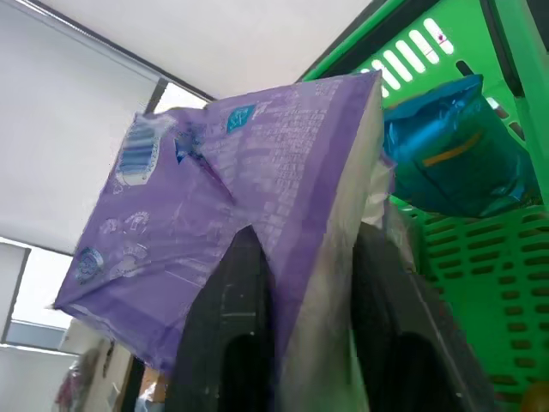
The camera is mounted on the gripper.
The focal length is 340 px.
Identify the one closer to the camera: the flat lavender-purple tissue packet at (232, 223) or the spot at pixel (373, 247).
the spot at pixel (373, 247)
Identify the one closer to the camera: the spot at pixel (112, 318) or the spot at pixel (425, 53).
the spot at pixel (112, 318)
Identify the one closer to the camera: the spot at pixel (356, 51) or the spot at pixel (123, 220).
the spot at pixel (123, 220)
